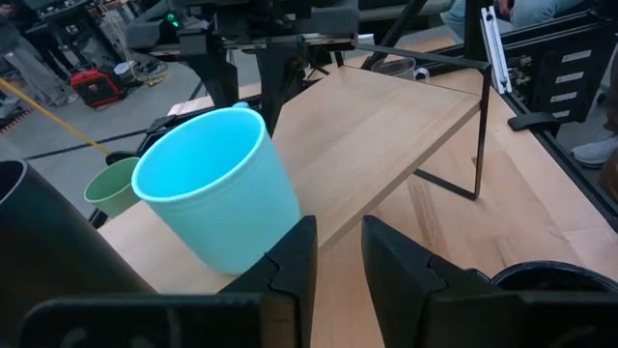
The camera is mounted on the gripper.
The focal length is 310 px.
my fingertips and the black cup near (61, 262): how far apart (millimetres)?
Approximately 134mm.
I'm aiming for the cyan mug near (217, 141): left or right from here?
Should be left.
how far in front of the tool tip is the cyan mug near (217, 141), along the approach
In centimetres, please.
Approx. 12.2cm.
